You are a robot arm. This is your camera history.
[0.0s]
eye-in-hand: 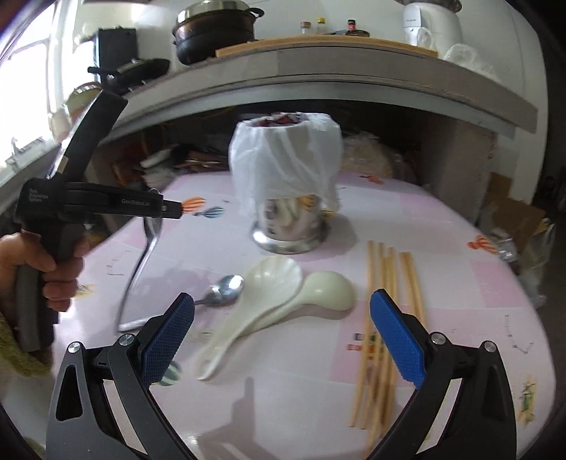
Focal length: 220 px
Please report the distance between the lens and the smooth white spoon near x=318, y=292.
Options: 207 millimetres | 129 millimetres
207 millimetres
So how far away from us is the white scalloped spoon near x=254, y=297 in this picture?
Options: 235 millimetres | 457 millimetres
235 millimetres
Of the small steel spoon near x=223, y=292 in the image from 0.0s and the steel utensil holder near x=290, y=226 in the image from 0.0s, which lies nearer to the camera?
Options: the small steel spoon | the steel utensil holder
the small steel spoon
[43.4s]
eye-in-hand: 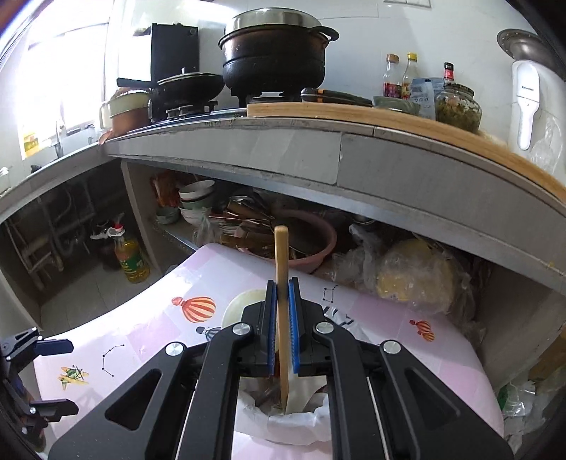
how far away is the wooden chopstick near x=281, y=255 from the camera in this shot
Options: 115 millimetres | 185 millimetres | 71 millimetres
115 millimetres
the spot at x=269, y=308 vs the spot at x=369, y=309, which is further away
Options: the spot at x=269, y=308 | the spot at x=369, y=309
the spot at x=369, y=309
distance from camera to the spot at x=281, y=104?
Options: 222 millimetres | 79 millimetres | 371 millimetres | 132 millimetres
222 millimetres
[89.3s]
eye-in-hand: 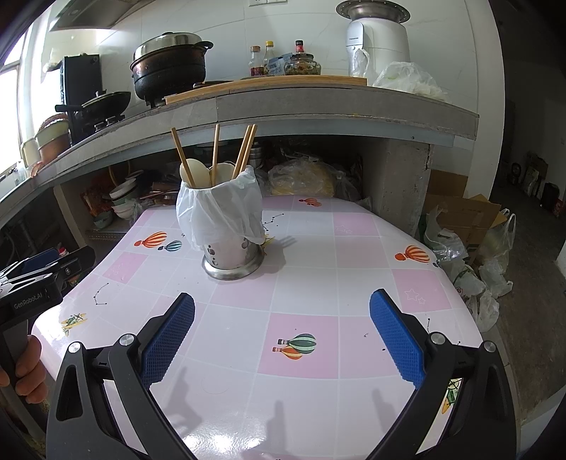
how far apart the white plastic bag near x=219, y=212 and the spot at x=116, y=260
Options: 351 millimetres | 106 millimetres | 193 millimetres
351 millimetres
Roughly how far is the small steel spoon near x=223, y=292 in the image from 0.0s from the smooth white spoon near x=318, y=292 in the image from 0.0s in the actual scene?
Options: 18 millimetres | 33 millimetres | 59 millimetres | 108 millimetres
108 millimetres
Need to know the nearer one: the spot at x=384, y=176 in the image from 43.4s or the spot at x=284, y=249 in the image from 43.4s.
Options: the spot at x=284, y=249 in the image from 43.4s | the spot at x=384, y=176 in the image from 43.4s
the spot at x=284, y=249 in the image from 43.4s
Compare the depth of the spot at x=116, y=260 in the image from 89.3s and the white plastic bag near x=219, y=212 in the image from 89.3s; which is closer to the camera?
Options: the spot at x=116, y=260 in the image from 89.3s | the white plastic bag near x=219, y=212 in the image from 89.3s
the white plastic bag near x=219, y=212 in the image from 89.3s
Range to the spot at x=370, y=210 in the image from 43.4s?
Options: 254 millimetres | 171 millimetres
254 millimetres
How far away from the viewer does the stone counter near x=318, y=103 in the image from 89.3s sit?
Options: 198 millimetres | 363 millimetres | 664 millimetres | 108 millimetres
363 millimetres
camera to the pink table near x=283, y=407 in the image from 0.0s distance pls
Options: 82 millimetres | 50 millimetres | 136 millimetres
136 millimetres
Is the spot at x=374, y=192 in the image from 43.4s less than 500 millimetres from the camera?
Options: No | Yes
Yes
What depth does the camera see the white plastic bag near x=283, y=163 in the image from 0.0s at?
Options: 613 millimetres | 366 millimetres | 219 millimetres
219 millimetres
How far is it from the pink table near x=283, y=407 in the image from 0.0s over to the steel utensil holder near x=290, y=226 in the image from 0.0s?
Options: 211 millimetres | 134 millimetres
211 millimetres
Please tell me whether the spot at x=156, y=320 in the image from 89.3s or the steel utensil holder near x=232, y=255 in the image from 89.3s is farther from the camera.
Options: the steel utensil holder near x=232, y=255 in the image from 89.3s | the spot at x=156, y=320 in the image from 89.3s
the steel utensil holder near x=232, y=255 in the image from 89.3s
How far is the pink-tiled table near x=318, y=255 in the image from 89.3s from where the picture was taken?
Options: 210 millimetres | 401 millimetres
401 millimetres
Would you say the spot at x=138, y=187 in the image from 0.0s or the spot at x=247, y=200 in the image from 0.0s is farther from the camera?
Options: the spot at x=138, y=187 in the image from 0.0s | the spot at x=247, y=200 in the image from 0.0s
the spot at x=138, y=187 in the image from 0.0s
